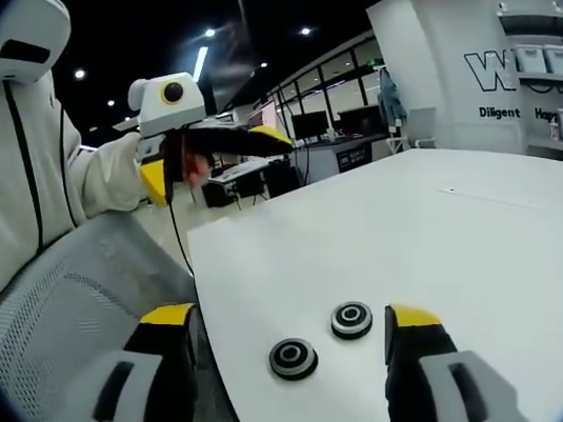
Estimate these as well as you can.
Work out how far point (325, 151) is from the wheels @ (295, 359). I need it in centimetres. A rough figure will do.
~226 cm
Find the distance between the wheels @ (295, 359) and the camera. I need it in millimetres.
~164 mm
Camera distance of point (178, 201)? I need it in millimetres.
~5170 mm
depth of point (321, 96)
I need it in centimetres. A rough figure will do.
~424 cm
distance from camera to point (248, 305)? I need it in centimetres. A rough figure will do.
~28 cm
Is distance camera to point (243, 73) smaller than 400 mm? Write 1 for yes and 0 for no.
0
